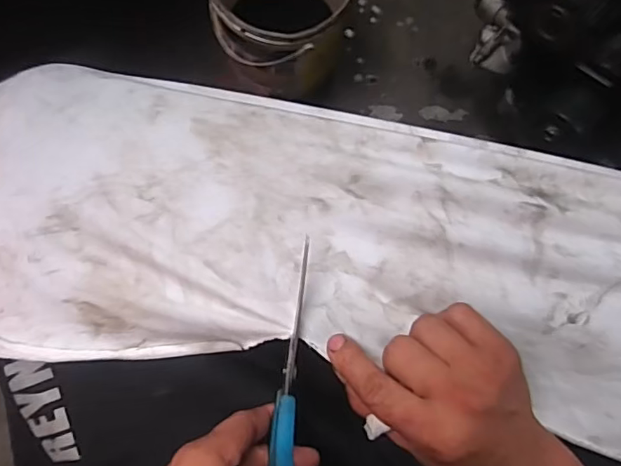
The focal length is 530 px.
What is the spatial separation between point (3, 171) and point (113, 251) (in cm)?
8.8

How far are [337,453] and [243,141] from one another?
233 mm

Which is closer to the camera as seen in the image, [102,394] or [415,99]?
[102,394]

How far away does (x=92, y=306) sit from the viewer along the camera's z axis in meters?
0.343

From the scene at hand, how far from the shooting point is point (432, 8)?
814 mm

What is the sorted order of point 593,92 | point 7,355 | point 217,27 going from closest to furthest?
point 7,355 < point 593,92 < point 217,27

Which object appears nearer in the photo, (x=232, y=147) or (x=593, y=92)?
(x=232, y=147)

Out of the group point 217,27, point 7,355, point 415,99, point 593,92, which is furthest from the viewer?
point 415,99

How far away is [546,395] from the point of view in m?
0.385

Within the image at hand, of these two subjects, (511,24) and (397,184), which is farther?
(511,24)

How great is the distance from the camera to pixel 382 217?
0.363 m

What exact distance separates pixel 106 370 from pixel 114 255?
7.8 cm

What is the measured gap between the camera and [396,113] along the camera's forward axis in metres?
0.797

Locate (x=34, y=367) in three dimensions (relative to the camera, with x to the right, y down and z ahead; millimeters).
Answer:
(-187, 91, 355)

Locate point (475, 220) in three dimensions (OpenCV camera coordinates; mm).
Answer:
(114, -8, 373)

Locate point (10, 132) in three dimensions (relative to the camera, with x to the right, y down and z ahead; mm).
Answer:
(-197, -65, 352)

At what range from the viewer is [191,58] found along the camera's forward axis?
32.15 inches

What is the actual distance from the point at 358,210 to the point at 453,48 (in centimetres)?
54.8

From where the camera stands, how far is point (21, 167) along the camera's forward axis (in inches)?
13.57

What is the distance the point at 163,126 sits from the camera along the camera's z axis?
0.371 m

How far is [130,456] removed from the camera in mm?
349

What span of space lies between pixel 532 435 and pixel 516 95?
425 mm

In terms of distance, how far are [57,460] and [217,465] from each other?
143 mm
